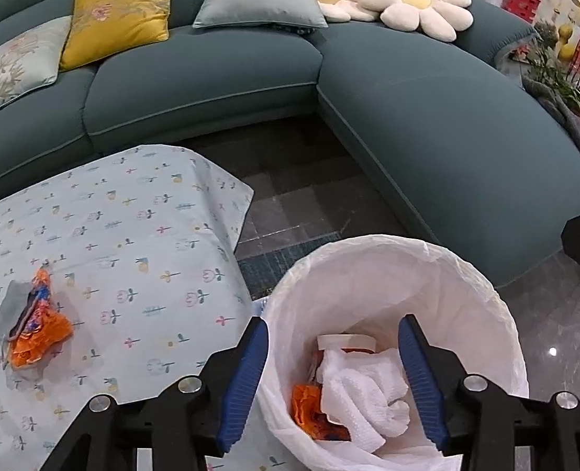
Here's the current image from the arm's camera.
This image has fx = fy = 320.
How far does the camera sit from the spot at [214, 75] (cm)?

Approximately 77.6 cm.

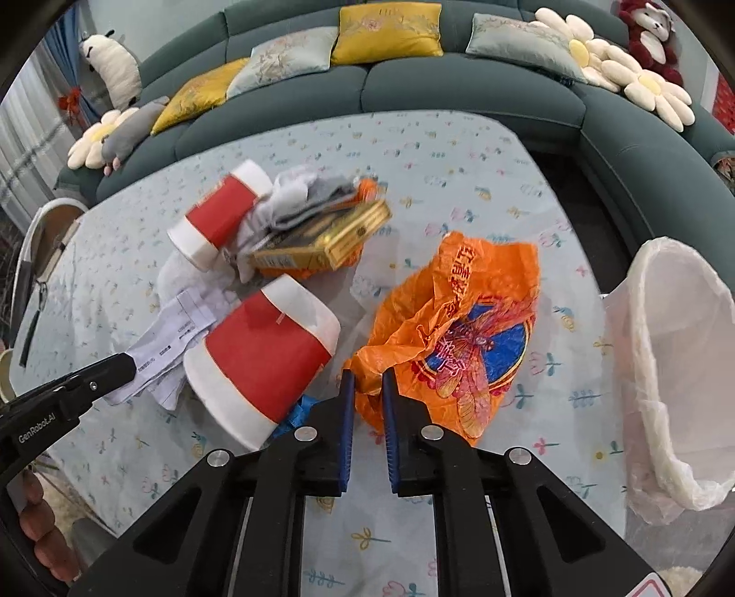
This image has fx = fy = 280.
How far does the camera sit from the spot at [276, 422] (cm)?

Approximately 14.0 cm.

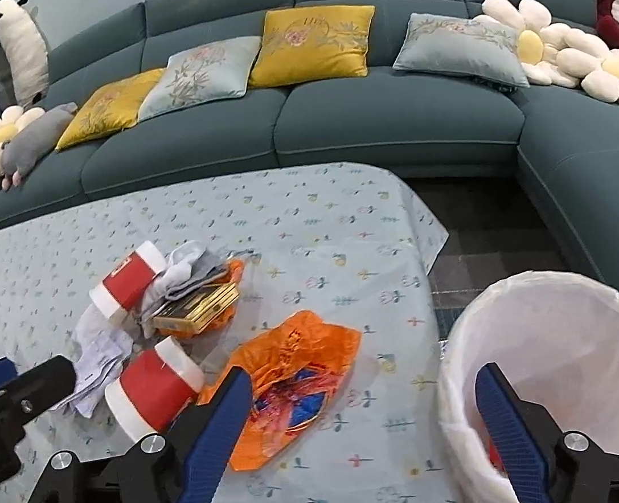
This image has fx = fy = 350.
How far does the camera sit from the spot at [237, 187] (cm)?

Approximately 54.2 cm.

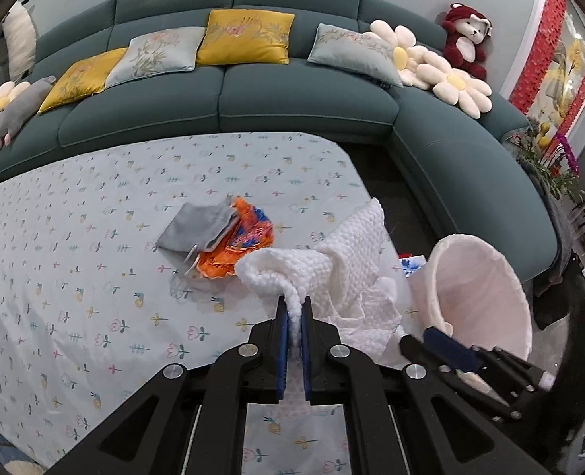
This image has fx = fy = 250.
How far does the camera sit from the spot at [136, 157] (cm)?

Approximately 37.2 cm.

